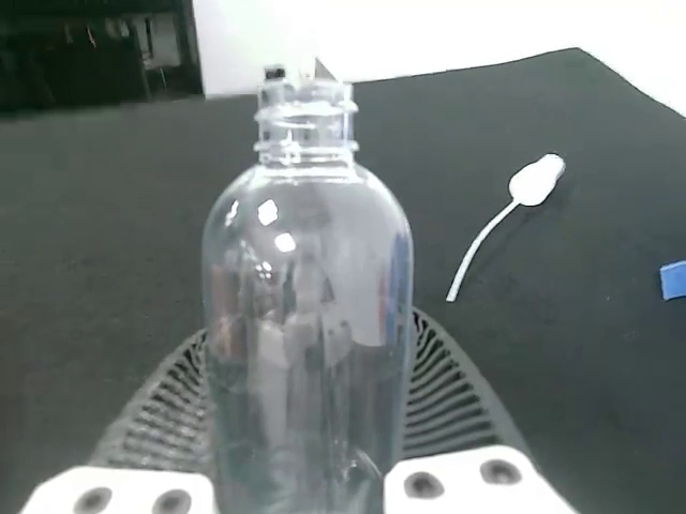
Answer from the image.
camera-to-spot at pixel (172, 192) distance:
28.9 centimeters
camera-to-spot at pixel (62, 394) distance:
19.5 centimeters
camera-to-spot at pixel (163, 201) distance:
28.2 centimeters
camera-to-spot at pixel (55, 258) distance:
24.6 centimeters
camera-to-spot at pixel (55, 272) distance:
24.0 centimeters
